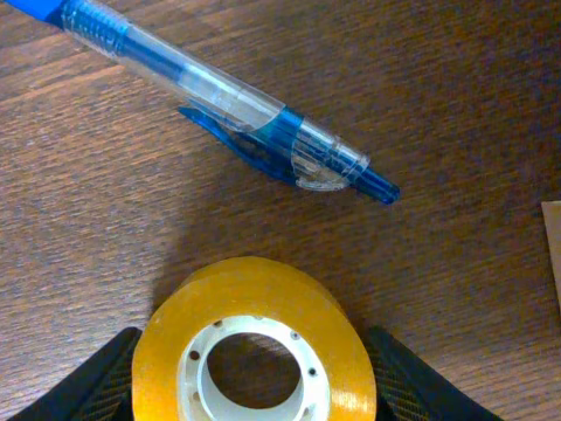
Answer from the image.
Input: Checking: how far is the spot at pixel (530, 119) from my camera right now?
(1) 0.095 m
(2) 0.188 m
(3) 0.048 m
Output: (1) 0.095 m
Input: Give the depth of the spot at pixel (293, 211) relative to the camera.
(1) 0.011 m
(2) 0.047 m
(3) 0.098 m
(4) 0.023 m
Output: (3) 0.098 m
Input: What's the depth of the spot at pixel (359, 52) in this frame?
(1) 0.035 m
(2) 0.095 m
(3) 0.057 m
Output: (2) 0.095 m
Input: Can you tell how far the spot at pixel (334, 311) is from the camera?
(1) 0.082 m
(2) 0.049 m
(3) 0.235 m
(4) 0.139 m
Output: (1) 0.082 m
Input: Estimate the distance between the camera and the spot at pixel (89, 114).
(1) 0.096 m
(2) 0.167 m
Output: (1) 0.096 m
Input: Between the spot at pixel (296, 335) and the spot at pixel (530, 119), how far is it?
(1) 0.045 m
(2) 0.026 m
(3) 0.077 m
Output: (3) 0.077 m
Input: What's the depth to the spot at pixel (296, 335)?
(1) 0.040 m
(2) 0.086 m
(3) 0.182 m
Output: (2) 0.086 m
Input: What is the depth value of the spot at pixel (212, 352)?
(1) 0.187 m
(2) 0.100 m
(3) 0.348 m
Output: (2) 0.100 m
